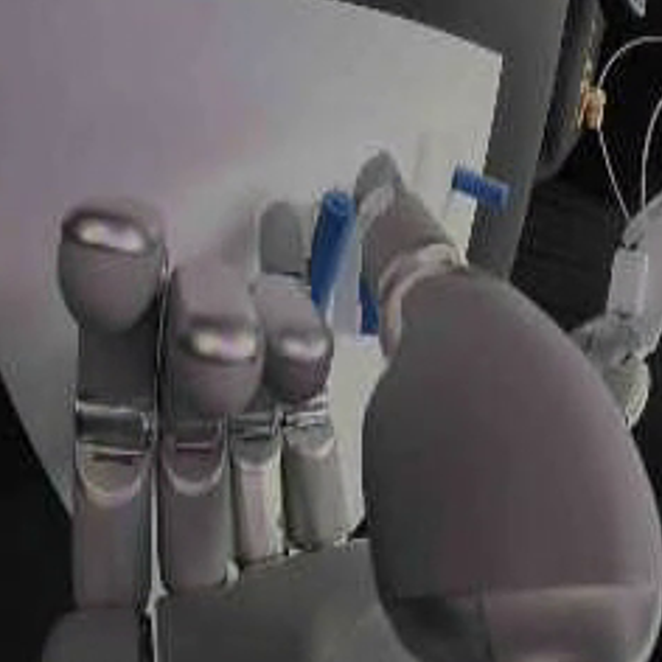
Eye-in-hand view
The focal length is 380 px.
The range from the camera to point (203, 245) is 12.9 cm.
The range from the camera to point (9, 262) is 7.8 cm.
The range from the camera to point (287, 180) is 14.9 cm.
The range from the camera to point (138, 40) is 8.6 cm.
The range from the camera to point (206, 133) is 11.4 cm.
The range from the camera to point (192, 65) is 10.1 cm.
